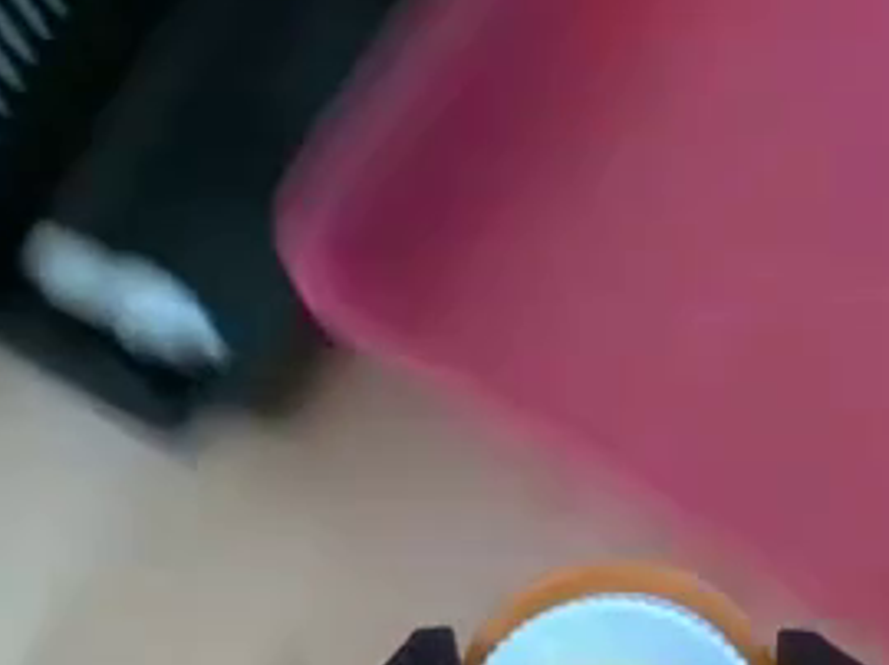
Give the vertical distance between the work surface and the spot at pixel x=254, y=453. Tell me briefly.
Its height is 0 millimetres.
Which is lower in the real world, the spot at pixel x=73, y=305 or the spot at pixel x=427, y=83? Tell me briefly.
It's the spot at pixel x=73, y=305.
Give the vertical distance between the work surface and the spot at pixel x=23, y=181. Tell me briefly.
It's 21 millimetres up.
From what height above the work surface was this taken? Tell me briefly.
It's 231 millimetres up.
